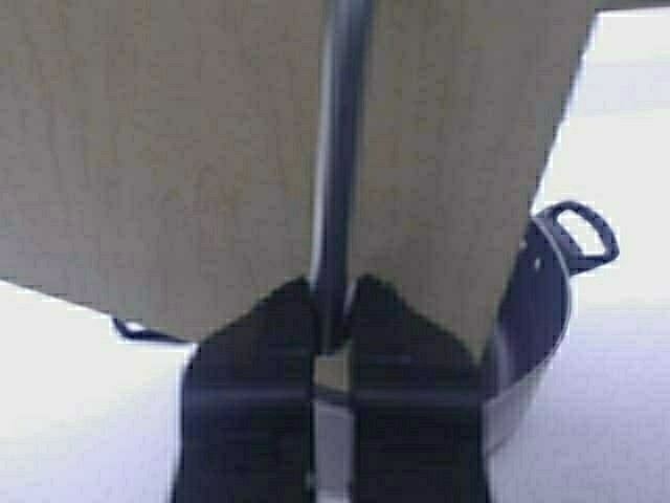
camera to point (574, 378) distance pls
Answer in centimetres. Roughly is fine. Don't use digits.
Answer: Fifty-eight centimetres
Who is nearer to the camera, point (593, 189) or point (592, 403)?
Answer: Point (592, 403)
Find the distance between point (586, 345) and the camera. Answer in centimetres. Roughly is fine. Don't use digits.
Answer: Sixty-one centimetres
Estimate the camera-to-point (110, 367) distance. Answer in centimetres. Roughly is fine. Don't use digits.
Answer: Fifty-seven centimetres
